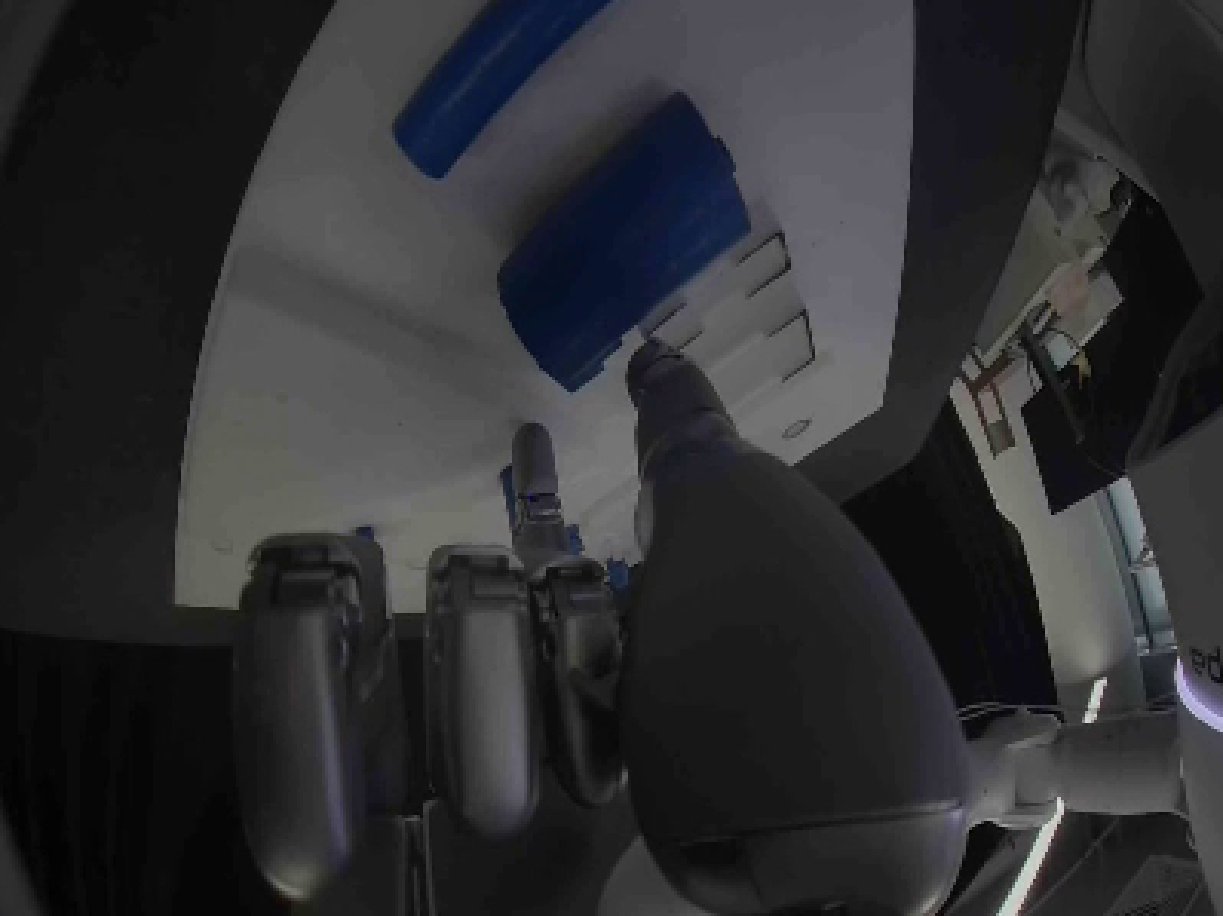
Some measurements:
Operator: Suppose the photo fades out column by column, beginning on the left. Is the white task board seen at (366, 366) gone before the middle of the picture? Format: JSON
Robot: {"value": "yes"}
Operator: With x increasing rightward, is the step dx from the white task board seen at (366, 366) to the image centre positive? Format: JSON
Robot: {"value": "yes"}
